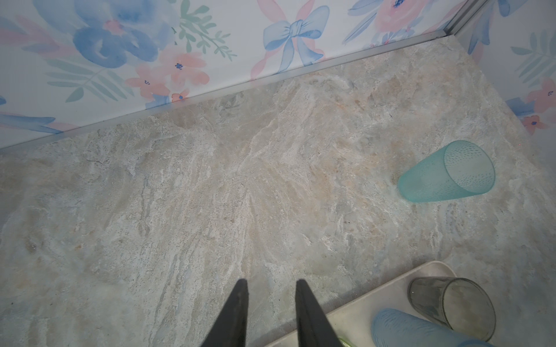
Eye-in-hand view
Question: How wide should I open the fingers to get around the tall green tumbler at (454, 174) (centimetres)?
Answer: About 7.5 cm

